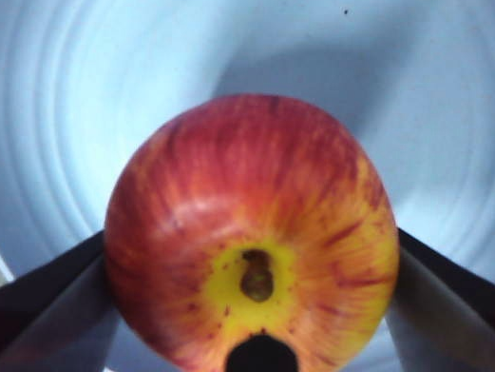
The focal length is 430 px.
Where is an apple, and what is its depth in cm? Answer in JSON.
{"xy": [251, 226], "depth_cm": 8.2}
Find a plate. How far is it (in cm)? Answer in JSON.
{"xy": [101, 25], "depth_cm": 14.1}
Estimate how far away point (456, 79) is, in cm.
14.2
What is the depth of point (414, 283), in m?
0.10
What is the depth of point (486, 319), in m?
0.08
